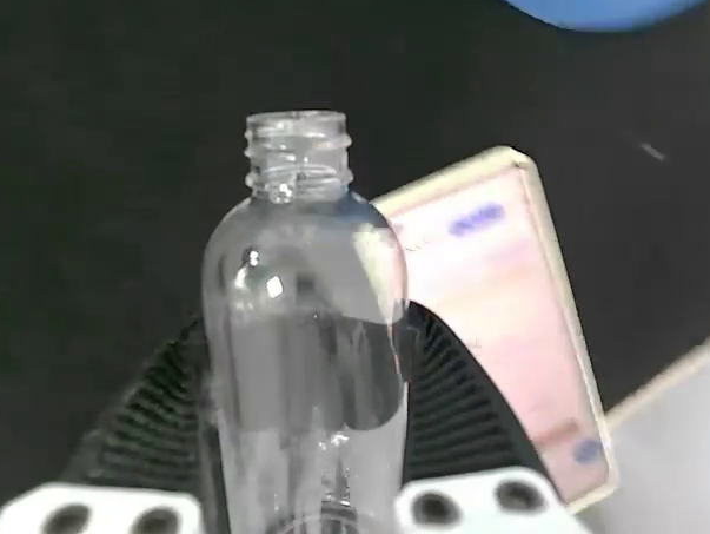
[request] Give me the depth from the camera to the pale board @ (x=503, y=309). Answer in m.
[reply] 0.228 metres
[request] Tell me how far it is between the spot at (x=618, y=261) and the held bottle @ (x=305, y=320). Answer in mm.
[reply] 186 millimetres
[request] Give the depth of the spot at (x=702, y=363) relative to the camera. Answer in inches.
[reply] 10.7 inches
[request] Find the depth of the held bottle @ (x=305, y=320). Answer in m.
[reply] 0.112 metres
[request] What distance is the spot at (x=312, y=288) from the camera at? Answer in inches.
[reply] 4.4 inches
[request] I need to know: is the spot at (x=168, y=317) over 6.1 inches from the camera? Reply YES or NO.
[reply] YES
